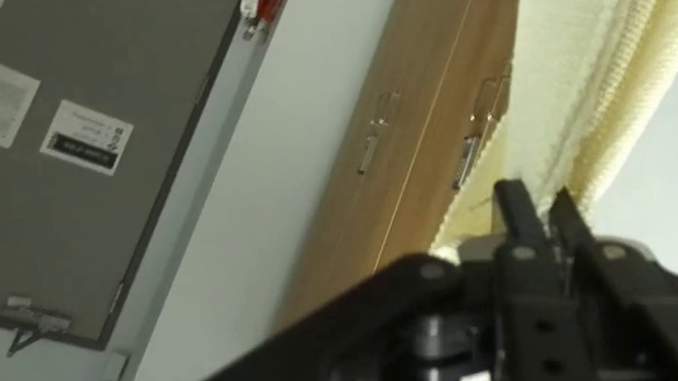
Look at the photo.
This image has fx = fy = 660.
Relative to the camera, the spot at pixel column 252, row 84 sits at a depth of 2.662m.
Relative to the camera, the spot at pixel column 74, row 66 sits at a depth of 2.779m.
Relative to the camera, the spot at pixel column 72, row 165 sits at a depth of 2.803m.
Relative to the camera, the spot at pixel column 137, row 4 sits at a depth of 2.830m.
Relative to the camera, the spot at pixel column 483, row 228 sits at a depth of 0.170m.
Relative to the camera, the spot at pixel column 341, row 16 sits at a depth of 2.730m.
